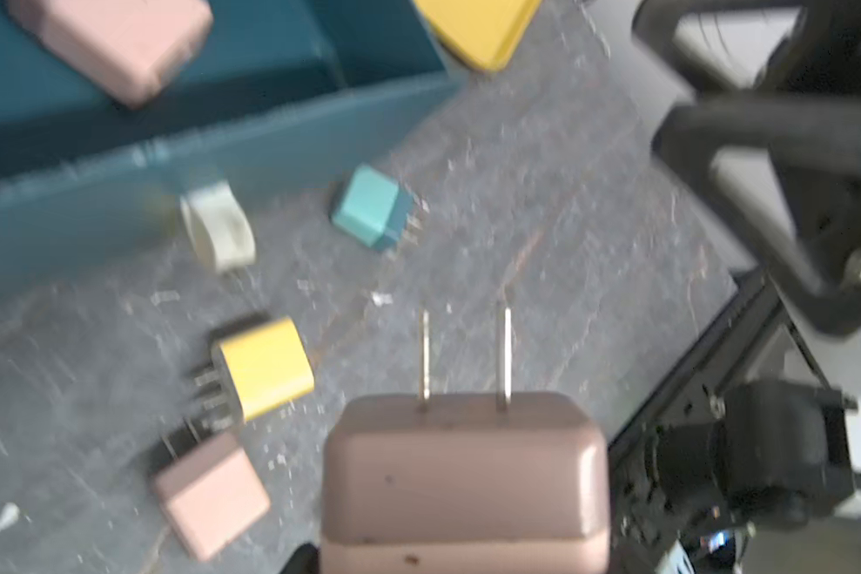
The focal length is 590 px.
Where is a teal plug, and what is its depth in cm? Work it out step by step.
Position in the image: (377, 205)
Opposite edges: (344, 189), (407, 231)
Size in pixels = sqrt((407 - 344)**2 + (231 - 189)**2) = 76 px
Actual size ~ 5.0 cm
Distance from the camera = focal length * actual size / size in pixels = 590 * 5.0 / 76 = 38.8 cm
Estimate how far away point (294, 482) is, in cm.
33.6
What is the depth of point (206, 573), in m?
0.299
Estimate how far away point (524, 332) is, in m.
0.467
